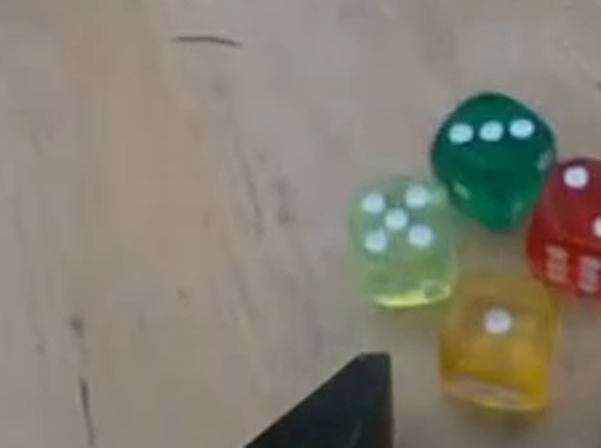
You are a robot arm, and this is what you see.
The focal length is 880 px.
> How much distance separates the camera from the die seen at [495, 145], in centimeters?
11.8
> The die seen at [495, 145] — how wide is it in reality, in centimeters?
1.6
